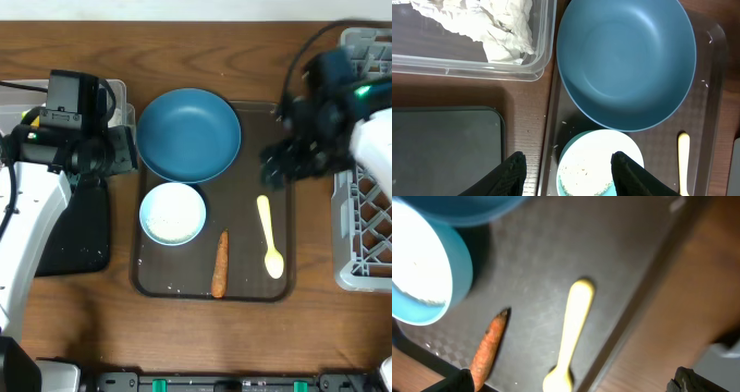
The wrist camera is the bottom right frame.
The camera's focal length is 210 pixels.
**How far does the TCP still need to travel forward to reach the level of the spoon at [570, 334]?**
About 12 centimetres.

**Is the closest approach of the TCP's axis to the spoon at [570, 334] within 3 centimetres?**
Nope.

